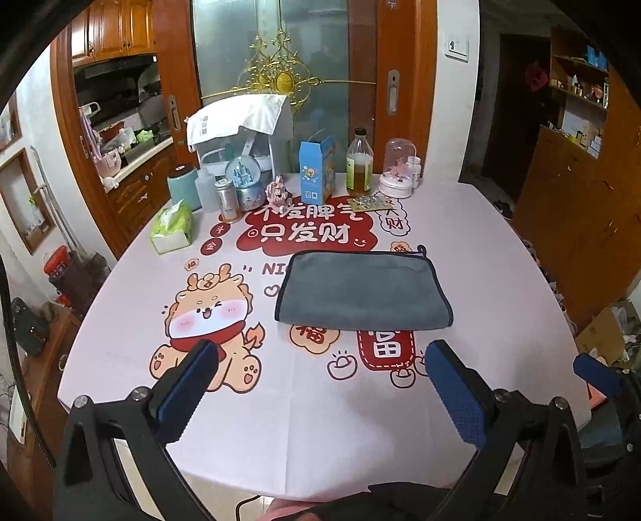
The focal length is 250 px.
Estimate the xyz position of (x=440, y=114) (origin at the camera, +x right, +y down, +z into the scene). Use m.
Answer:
(0.408, -0.504, 0.662)

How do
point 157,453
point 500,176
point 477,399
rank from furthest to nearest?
point 500,176 > point 477,399 > point 157,453

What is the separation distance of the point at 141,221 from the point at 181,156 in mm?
882

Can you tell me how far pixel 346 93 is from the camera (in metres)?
0.694

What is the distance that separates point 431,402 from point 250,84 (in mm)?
971

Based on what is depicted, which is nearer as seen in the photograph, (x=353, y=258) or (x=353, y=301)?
(x=353, y=301)

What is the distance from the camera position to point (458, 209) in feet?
2.180

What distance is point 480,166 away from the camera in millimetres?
2770

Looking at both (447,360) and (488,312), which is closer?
(447,360)

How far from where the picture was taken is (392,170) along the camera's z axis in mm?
680

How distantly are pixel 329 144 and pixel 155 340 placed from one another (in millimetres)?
618

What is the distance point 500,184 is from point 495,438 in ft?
11.559

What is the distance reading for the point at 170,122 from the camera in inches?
28.78

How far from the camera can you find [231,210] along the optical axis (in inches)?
23.69

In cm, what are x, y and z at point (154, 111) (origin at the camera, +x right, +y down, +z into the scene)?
(-159.9, -147.5, 166.4)

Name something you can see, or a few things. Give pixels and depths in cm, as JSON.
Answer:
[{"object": "folded towel", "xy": [362, 290], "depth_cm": 43.6}, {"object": "table", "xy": [460, 225], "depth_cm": 60.2}]

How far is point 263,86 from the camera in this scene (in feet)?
2.163

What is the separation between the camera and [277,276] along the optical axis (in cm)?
48.1
